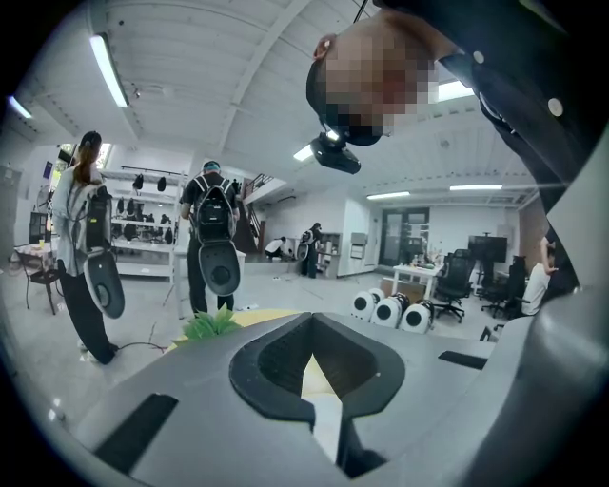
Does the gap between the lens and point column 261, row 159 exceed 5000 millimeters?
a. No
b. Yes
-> a
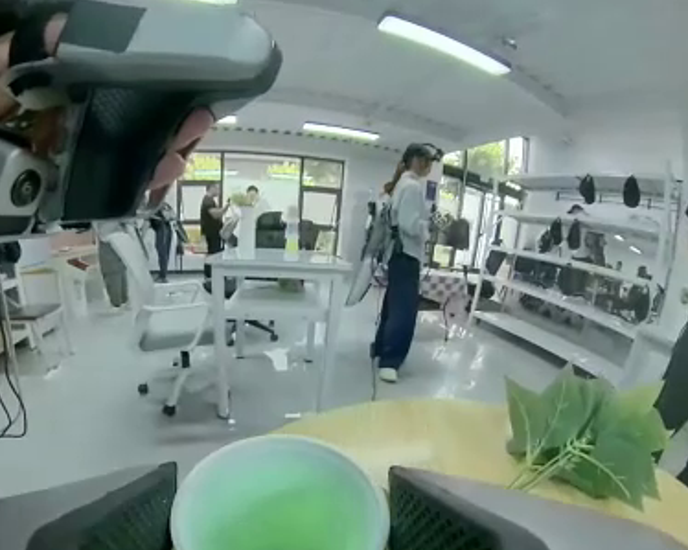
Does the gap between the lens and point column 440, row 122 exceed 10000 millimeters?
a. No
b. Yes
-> a
